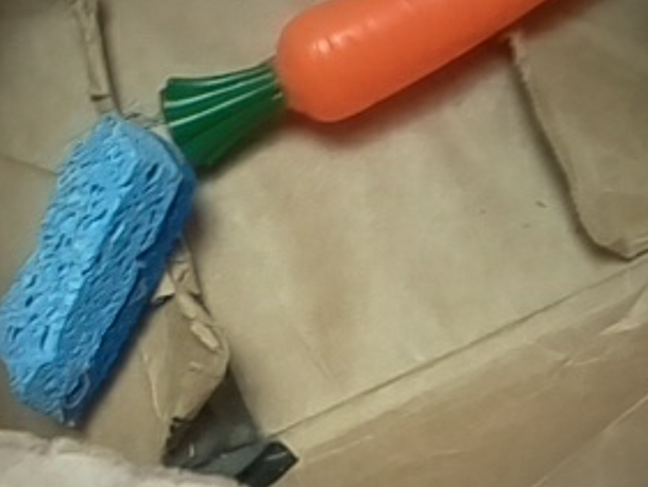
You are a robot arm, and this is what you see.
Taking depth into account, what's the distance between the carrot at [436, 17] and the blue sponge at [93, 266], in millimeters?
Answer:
around 102 mm
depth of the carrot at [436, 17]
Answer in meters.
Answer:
around 0.194 m
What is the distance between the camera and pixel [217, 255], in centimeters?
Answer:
around 20.1 cm
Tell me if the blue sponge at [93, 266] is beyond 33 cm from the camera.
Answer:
no
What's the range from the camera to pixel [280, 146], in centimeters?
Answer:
around 20.8 cm
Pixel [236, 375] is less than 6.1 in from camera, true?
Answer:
no
